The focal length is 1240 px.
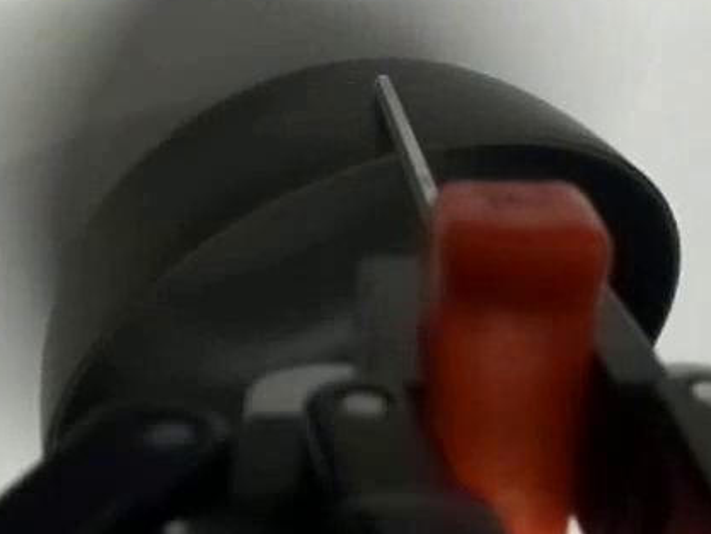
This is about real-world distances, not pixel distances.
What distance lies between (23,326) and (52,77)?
78 millimetres

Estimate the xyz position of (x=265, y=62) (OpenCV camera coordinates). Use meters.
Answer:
(-0.024, -0.054, 0.328)

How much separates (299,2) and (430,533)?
23.9 centimetres

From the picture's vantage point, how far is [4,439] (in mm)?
369

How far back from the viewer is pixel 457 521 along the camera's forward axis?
10.2 cm

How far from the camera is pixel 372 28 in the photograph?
33.3cm

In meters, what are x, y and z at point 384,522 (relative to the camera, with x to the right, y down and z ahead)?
(0.002, 0.021, 0.102)

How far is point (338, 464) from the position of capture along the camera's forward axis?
0.382ft

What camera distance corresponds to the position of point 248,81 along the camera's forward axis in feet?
1.080

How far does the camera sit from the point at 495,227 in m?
0.141

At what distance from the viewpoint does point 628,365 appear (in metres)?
0.144

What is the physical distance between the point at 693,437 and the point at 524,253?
0.029 meters

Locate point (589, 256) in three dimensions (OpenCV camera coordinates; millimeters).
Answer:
(26, -1, 141)

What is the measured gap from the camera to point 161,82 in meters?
0.320

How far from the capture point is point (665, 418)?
0.128m
